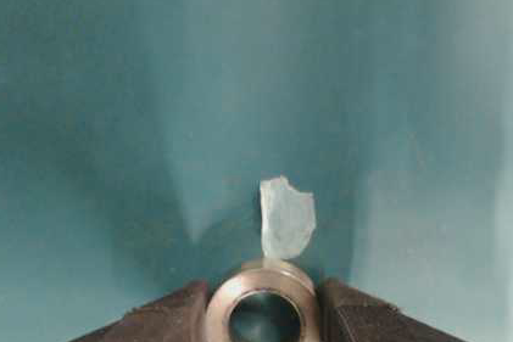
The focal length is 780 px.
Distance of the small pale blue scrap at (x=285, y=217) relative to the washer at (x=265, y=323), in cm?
2.7 cm
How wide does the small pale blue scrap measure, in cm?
1.2 cm
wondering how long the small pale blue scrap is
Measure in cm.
1.7 cm
